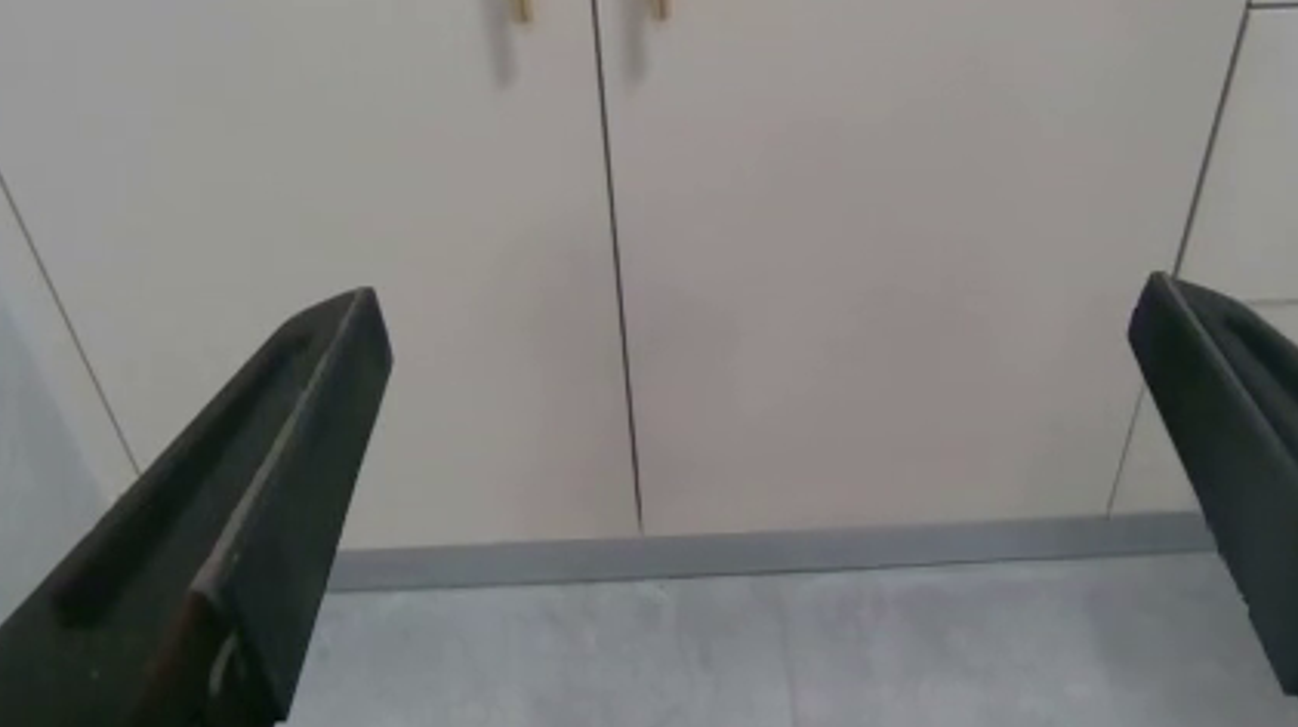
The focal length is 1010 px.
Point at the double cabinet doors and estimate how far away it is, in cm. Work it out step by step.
Location: (587, 161)
Edges: (1, 170), (1194, 170)
Apparent size = 1194 - 1 = 1193 px
Real size: about 77.4 cm
Depth = focal length * real size / apparent size = 1010 * 77.4 / 1193 = 65.5 cm
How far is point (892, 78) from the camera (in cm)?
62.5
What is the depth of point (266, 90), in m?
0.603
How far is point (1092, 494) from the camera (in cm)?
85.8
